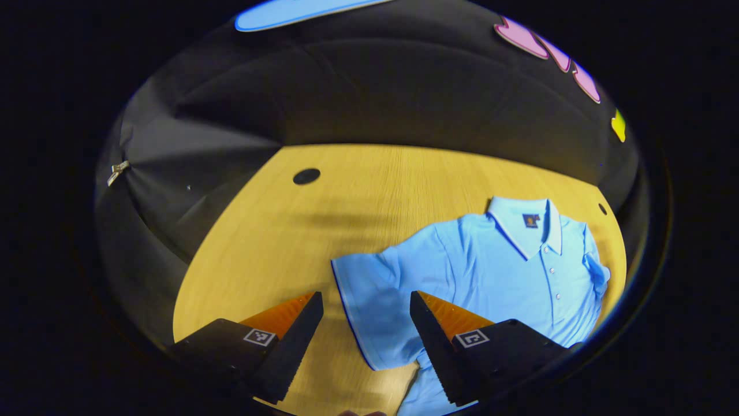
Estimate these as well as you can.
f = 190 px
Input: For this image, determine the depth of the light blue polo shirt @ (497, 271).
1) 0.471 m 2) 0.166 m 3) 0.280 m 4) 0.794 m
Output: 2
Input: Of the surface at (493, 318) and the surface at (463, 90), which is a longer way from the camera?
1) the surface at (493, 318) 2) the surface at (463, 90)
Output: 2
Input: Quick one: how much further out is the surface at (369, 122) than the surface at (246, 235)?
1) 0.048 m 2) 0.077 m
Output: 2
Input: Tell me how far into the scene the wooden table @ (271, 249) sits, measured from the camera.
1) 0.434 m 2) 0.219 m 3) 0.110 m
Output: 2
Input: Depth reading at the surface at (281, 150)?
1) 0.408 m 2) 0.261 m
Output: 1
